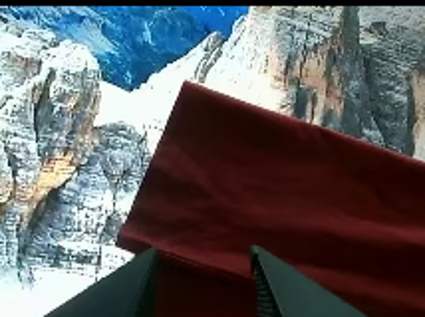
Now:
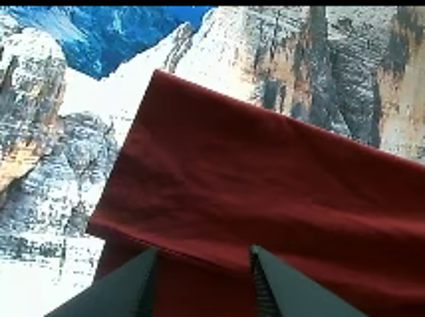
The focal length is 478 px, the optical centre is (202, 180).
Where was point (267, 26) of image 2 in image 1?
[298, 32]
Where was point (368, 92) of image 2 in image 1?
[402, 96]
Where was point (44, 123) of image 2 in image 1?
[80, 134]
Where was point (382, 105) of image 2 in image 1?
[416, 110]
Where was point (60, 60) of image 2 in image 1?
[96, 72]
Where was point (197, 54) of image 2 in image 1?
[227, 62]
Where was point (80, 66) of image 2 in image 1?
[111, 78]
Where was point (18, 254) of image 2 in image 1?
[56, 262]
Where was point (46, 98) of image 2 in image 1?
[82, 109]
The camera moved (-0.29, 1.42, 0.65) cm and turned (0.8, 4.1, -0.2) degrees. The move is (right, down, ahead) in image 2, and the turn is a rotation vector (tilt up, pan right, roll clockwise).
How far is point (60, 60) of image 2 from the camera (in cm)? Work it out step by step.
Same point in image 1: (96, 72)
Lens distortion: small
Corrected for the turn = (96, 72) rotated by (-0.8, -4.1, 0.2) degrees = (60, 77)
Shift in y = 77 - 60 = 17 px
Pixels from centre = 77 - 180 = -103 px
Depth = (focal length * move down - pixels from centre * move ahead) / shift = (478 * 1.42 - (-103) * 0.65) / 17 = (678.76 - (-66.95)) / 17 = 745.71 / 17 = 43.9 cm
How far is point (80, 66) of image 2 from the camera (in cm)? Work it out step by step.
Same point in image 1: (111, 78)
Lens distortion: small
Corrected for the turn = (111, 78) rotated by (-0.8, -4.1, 0.2) degrees = (76, 83)
Shift in y = 83 - 66 = 17 px
Pixels from centre = 83 - 180 = -97 px
Depth = (focal length * move down - pixels from centre * move ahead) / shift = (478 * 1.42 - (-97) * 0.65) / 17 = (678.76 - (-63.05)) / 17 = 741.81 / 17 = 43.6 cm
